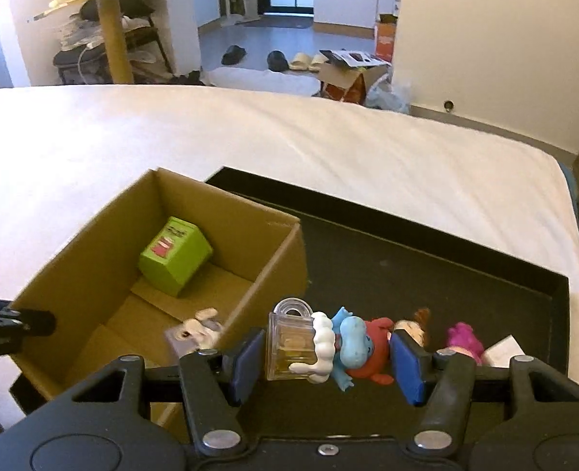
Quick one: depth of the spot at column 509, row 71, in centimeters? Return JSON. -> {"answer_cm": 111.5}
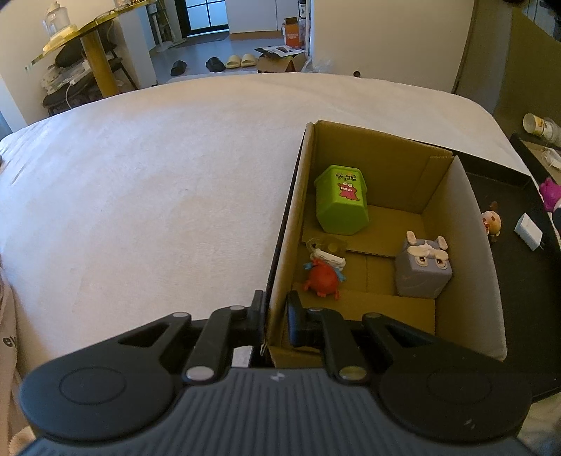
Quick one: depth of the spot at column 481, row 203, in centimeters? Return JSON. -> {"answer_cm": 29.1}
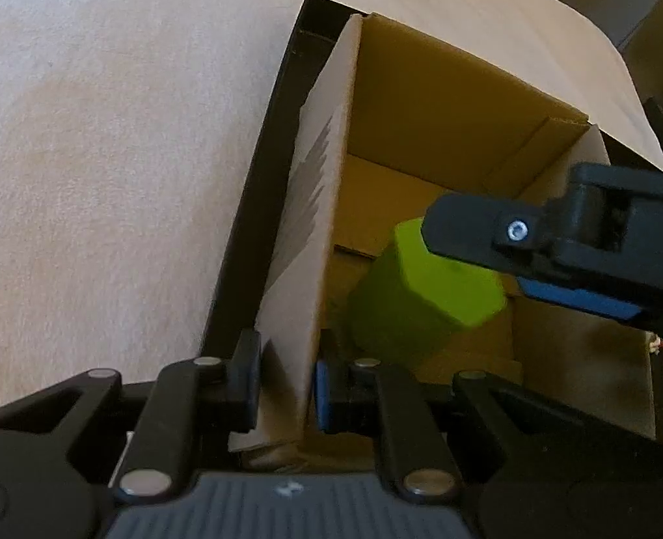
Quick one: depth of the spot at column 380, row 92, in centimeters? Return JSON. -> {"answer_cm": 23.6}
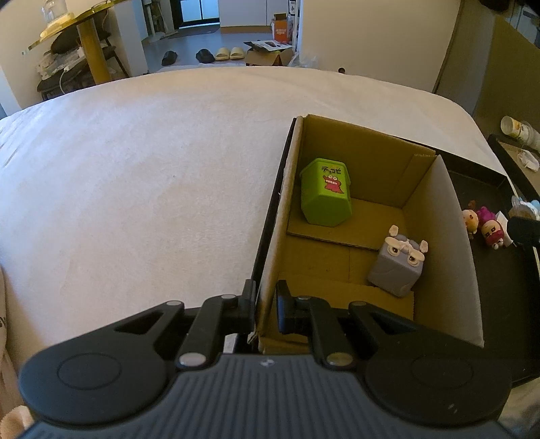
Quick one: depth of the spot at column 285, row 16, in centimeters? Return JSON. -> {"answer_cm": 144.3}
